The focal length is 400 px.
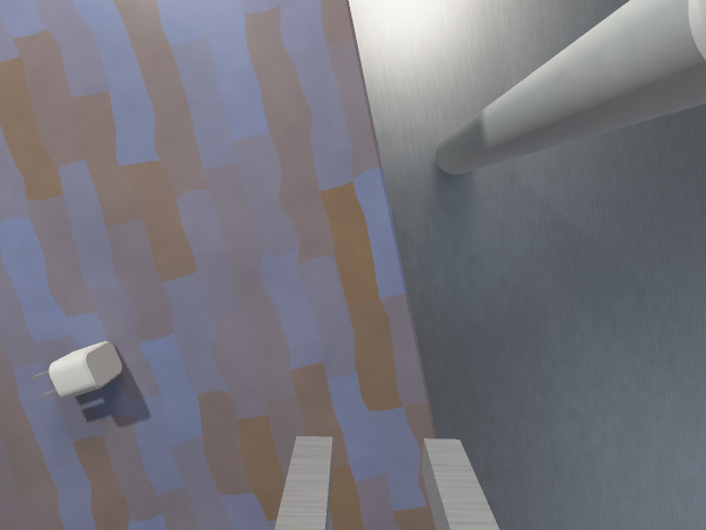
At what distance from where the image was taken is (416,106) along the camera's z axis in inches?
35.81

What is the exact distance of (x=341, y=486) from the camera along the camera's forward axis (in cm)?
28.6

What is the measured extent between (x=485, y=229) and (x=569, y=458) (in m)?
0.633

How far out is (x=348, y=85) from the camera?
245 mm

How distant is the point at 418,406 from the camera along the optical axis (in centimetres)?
27.6

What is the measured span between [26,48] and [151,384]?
0.223 meters

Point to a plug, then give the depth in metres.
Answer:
(83,371), 0.242 metres

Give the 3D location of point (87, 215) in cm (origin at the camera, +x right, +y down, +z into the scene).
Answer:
(-17.0, -3.2, 25.9)

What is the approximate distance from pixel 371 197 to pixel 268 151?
0.230 feet

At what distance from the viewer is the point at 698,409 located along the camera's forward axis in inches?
39.87

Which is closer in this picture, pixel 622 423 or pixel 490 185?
pixel 490 185

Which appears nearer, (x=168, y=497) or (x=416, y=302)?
(x=168, y=497)

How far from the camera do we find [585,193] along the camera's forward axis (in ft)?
3.069

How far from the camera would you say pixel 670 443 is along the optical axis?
3.369 feet

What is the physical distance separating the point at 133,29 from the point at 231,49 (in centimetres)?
5.9

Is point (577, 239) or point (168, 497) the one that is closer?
point (168, 497)

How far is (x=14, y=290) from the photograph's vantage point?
0.266 meters

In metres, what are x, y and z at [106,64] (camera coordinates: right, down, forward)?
(-0.149, -0.121, 0.245)
